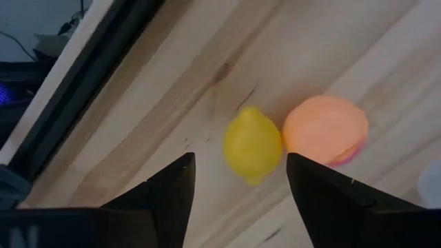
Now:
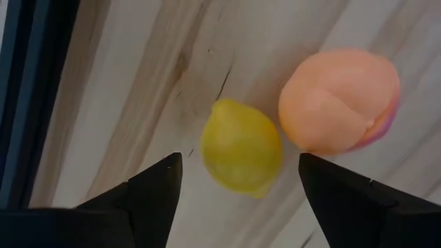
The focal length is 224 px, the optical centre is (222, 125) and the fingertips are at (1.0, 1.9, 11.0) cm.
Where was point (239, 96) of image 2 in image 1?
[259, 105]
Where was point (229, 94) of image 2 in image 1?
[252, 102]
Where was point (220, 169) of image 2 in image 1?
[234, 156]
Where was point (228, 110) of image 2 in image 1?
[254, 115]
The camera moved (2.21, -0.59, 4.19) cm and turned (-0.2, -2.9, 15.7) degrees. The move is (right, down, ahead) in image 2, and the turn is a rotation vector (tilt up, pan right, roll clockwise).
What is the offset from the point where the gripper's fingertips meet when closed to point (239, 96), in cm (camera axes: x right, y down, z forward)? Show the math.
Same point in image 1: (259, 105)
Lens distortion: small
Without the rotation = (259, 105) rotated by (0.2, 2.9, -15.7) degrees = (264, 93)
Disparity in x = 264 - 239 = 25 px
Pixels from centre = 264 - 222 = 42 px
Depth = (focal length * move right - pixels from centre * move ahead) / disparity = (224 * 2.21 - 42 * 4.19) / 25 = (495.04 - 175.98) / 25 = 319.06 / 25 = 12.8 cm
Right of the camera = (x - centre x) * depth / focal length = (239 - 222) * 12.8 / 224 = 1.0 cm
Down from the camera = (y - centre y) * depth / focal length = (96 - 125) * 12.8 / 224 = -1.7 cm
From the fingertips = (right, down, depth) - fingertips = (1.0, -1.7, 12.8) - (1.0, 1.9, 11.0) = (0.0, -3.6, 1.8) cm
Between the fingers? no
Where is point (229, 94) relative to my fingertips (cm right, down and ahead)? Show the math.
Same point in image 1: (252, 102)
Lens distortion: small
Without the rotation = (252, 102) rotated by (0.2, 2.9, -15.7) degrees = (256, 92)
Disparity in x = 256 - 229 = 27 px
Pixels from centre = 256 - 222 = 34 px
Depth = (focal length * move right - pixels from centre * move ahead) / disparity = (224 * 2.21 - 34 * 4.19) / 27 = (495.04 - 142.46) / 27 = 352.58 / 27 = 13.1 cm
Right of the camera = (x - centre x) * depth / focal length = (229 - 222) * 13.1 / 224 = 0.4 cm
Down from the camera = (y - centre y) * depth / focal length = (94 - 125) * 13.1 / 224 = -1.8 cm
From the fingertips = (right, down, depth) - fingertips = (0.4, -1.8, 13.1) - (1.0, 1.9, 11.0) = (-0.6, -3.7, 2.1) cm
Between the fingers? no
